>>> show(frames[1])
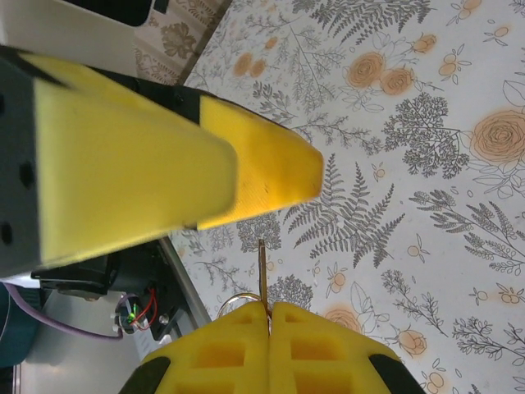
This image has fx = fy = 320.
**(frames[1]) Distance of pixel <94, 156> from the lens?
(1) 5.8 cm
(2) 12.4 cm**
1

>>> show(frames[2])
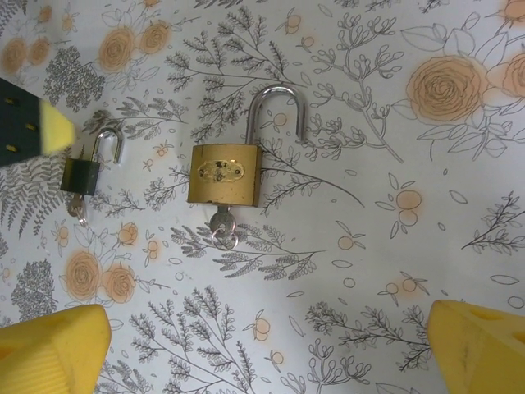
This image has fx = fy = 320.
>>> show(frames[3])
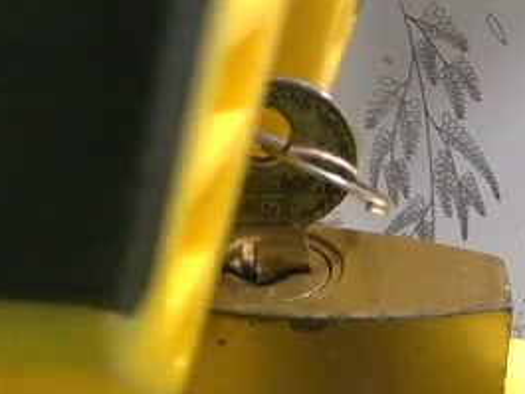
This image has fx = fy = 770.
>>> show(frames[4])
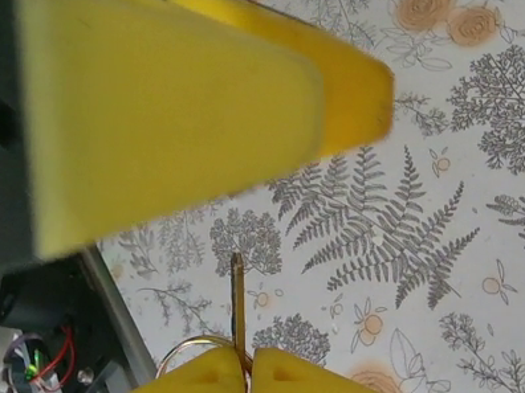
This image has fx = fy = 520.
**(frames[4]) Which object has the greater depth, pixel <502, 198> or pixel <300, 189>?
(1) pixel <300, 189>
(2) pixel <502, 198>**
1

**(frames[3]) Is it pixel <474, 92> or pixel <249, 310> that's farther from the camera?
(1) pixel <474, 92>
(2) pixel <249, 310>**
1

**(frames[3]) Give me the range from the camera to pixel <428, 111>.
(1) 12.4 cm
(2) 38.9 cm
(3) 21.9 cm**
3

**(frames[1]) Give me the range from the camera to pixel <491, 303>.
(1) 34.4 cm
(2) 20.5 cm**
2

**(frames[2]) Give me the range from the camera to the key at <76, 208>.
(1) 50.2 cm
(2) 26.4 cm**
2

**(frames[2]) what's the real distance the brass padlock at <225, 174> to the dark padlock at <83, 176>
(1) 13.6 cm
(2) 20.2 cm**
1

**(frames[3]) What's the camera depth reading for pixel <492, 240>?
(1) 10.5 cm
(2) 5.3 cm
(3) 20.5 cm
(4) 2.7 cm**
3

